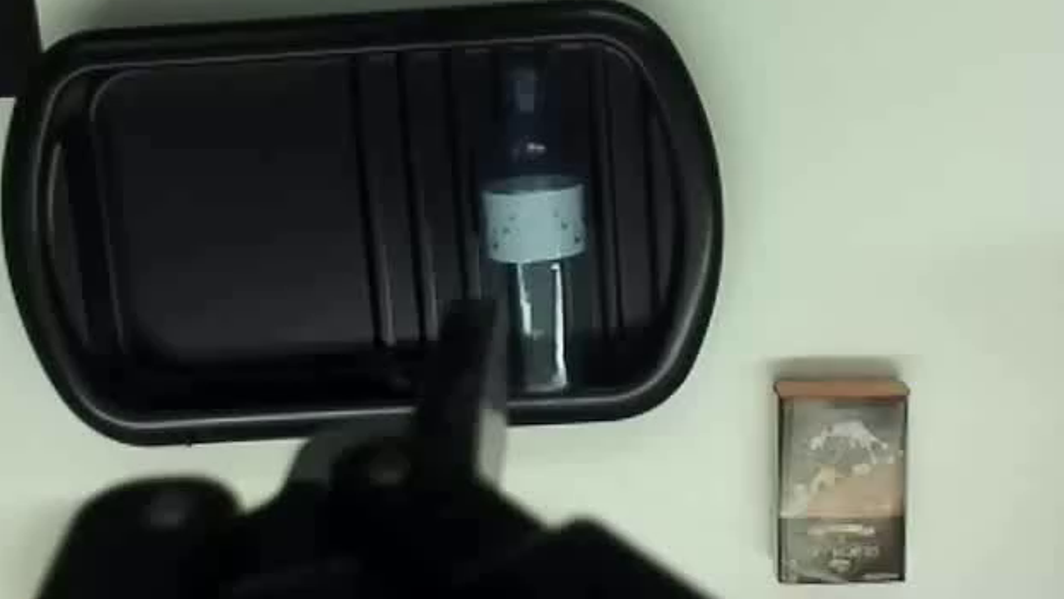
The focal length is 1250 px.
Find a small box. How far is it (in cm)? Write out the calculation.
Pixel: (842, 413)
Opposite edges: (841, 379), (841, 582)
Size in the image = 582 - 379 = 203 px
Physical size ≈ 8.0 cm
Depth = focal length · physical size / size in the image = 1250 · 8.0 / 203 = 49.3 cm
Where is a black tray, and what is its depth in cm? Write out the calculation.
Pixel: (242, 161)
Opposite edges: (5, 247), (721, 201)
Size in the image = √((721 - 5)² + (247 - 201)²) = 717 px
Physical size ≈ 25.9 cm
Depth = focal length · physical size / size in the image = 1250 · 25.9 / 717 = 45.2 cm
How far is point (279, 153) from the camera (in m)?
0.471
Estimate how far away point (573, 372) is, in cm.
46.5
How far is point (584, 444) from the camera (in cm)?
49.0
